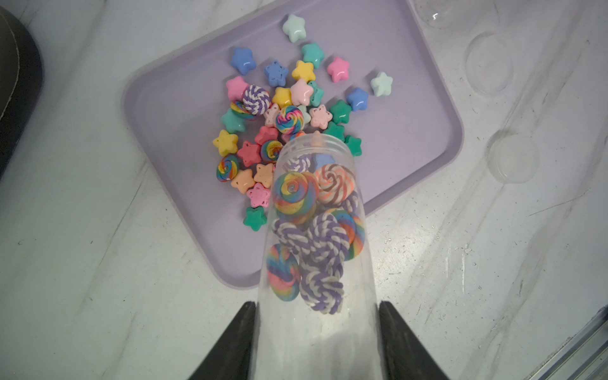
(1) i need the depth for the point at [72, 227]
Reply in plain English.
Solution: I'd estimate 0.196 m.
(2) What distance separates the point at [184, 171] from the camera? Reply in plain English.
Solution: The point at [184, 171] sits about 0.203 m away.
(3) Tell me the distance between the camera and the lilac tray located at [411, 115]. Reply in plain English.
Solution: It's 0.241 m away.
